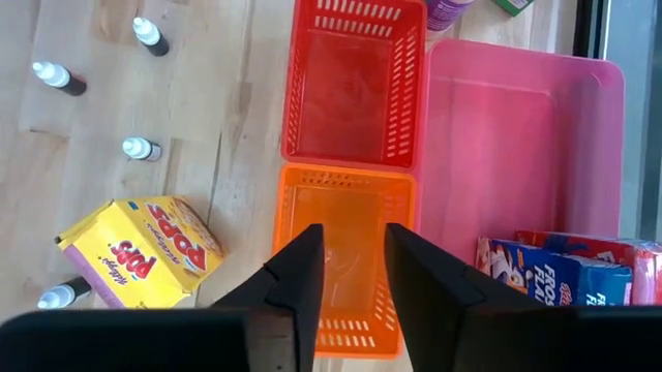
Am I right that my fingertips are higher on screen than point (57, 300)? Yes.
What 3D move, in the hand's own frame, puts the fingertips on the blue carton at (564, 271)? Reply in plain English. It's 155 millimeters right, 85 millimeters down and 105 millimeters forward.
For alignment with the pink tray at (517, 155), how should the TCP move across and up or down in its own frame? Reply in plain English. To center the pink tray at (517, 155) on the tool axis, the gripper moves 187 millimeters right and 39 millimeters down.
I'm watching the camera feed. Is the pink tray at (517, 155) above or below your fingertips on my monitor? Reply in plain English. The pink tray at (517, 155) appears above the fingertips in the 2D image.
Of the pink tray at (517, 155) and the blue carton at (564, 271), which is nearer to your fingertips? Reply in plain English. The closer one is the blue carton.
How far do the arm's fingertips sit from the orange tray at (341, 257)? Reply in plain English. The gap is 225 millimeters.
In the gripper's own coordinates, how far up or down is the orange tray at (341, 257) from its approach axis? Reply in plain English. The gripper should go 125 millimeters down.
